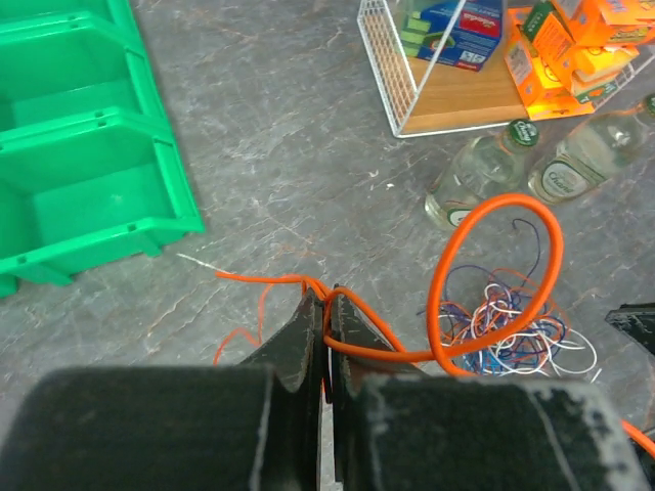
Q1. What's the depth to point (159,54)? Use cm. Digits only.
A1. 50.2

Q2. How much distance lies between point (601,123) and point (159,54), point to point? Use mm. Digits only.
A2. 516

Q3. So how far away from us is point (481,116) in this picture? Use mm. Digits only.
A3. 526

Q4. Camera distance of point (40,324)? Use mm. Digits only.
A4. 387

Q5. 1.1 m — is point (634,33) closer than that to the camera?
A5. Yes

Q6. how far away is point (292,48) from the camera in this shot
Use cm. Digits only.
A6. 53.3

